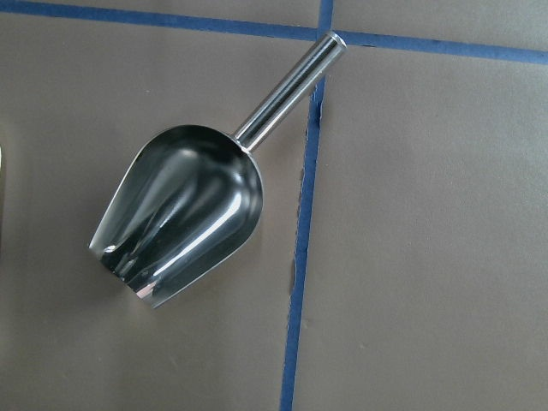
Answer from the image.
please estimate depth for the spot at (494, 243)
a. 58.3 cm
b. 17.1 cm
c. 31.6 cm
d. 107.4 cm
c
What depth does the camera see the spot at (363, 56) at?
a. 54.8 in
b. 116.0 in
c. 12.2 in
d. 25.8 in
c
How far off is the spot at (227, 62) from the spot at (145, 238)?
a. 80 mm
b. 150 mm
b
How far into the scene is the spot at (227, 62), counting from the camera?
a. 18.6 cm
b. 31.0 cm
b
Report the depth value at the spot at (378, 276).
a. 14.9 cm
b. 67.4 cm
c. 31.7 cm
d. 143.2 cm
c
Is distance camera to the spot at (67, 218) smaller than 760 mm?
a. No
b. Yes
b
